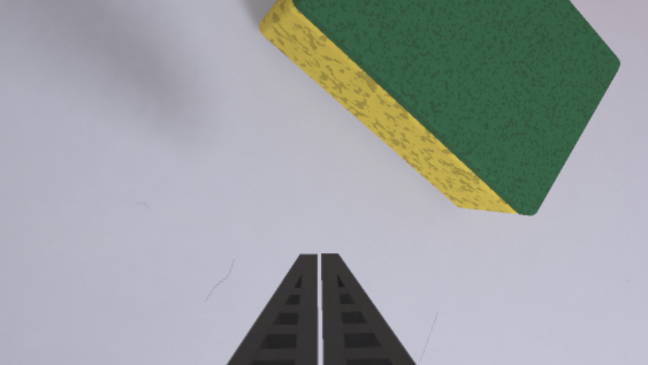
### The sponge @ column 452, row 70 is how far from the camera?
15.2 centimeters

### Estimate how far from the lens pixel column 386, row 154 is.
18.7 centimeters

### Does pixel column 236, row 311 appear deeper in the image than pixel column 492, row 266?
no

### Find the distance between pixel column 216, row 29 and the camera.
16.3 centimeters

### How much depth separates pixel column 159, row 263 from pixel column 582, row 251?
6.7 centimeters

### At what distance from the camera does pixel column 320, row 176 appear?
17.8 centimeters

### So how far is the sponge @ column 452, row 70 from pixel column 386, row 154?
4.4 centimeters

